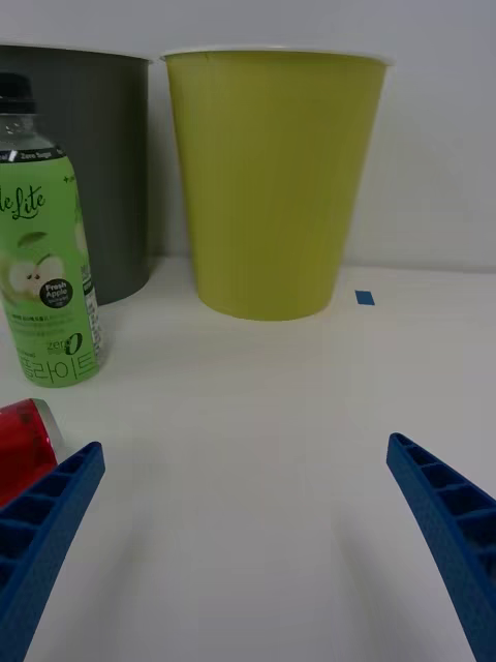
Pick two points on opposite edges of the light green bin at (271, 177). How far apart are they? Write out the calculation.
Physical size ≈ 22.7 cm
Opposite edges: (275, 49), (275, 321)
Size in pixels = 321 - 49 = 272 px
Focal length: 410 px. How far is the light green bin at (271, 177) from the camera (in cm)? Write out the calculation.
Depth = focal length × physical size / size in pixels = 410 × 22.7 / 272 = 34.2 cm
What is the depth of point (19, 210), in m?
0.241
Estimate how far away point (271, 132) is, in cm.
31.3
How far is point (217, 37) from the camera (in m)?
0.433
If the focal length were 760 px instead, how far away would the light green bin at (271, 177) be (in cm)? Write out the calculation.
Depth = focal length × physical size / size in pixels = 760 × 22.7 / 272 = 63.4 cm
